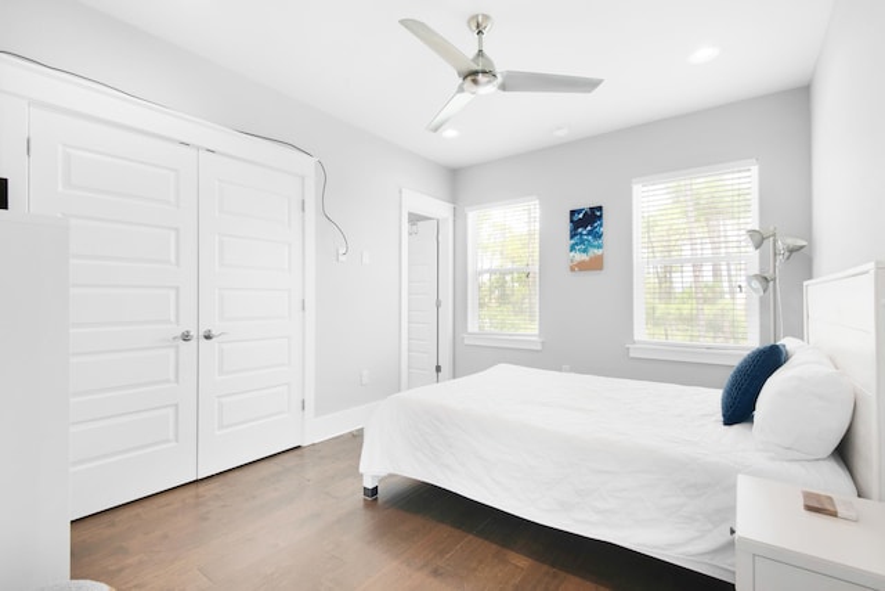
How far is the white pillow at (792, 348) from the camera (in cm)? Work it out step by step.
Edges: (779, 341), (800, 361)
Physical size ~ 14.8 cm
Size in pixels = sqrt((800 - 779)**2 + (361 - 341)**2) = 29 px
Focal length ~ 420 px
Distance = focal length * physical size / size in pixels = 420 * 14.8 / 29 = 214.3 cm
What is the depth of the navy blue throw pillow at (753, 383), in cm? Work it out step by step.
Edges: (772, 343), (724, 425)
Physical size ~ 42.2 cm
Size in pixels = sqrt((772 - 724)**2 + (425 - 343)**2) = 95 px
Distance = focal length * physical size / size in pixels = 420 * 42.2 / 95 = 186.6 cm
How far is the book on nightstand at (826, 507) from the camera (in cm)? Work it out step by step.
Edges: (802, 498), (857, 512)
Physical size ~ 14.7 cm
Size in pixels = sqrt((857 - 802)**2 + (512 - 498)**2) = 57 px
Distance = focal length * physical size / size in pixels = 420 * 14.7 / 57 = 108.3 cm
